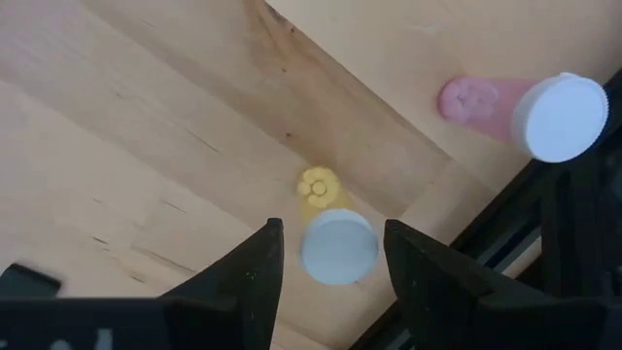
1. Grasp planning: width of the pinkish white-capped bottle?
0.024 metres.
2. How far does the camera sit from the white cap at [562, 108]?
0.091 metres.
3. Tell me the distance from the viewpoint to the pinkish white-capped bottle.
0.092 metres.
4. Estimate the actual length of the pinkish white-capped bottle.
0.060 metres.
